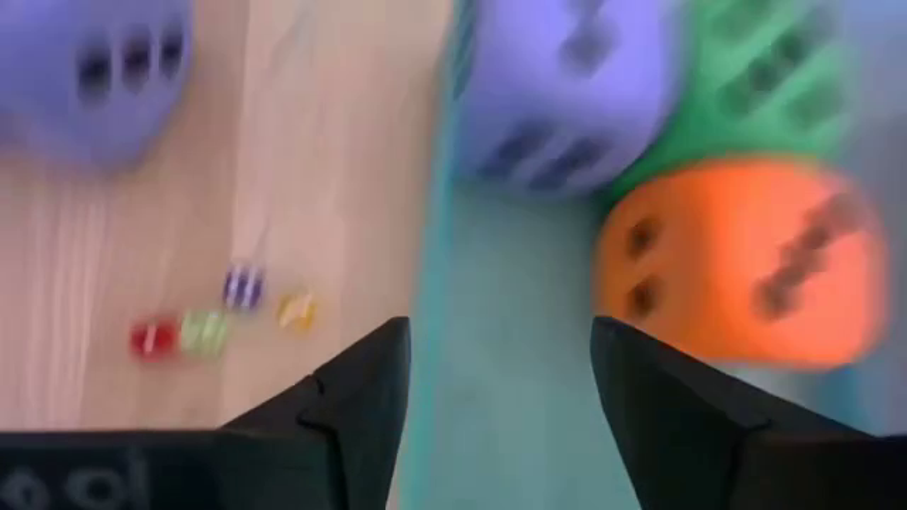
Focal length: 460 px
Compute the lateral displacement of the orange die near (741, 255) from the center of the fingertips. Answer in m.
right: 0.089 m
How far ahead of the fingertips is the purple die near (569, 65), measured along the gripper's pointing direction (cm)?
about 7.2 cm
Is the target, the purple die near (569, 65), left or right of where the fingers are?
right
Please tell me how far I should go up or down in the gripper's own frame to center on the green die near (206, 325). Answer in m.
down: 0.031 m
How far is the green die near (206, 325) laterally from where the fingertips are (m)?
left: 0.109 m
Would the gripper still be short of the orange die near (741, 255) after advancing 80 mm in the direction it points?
no
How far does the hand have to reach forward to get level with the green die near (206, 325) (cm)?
about 6.2 cm
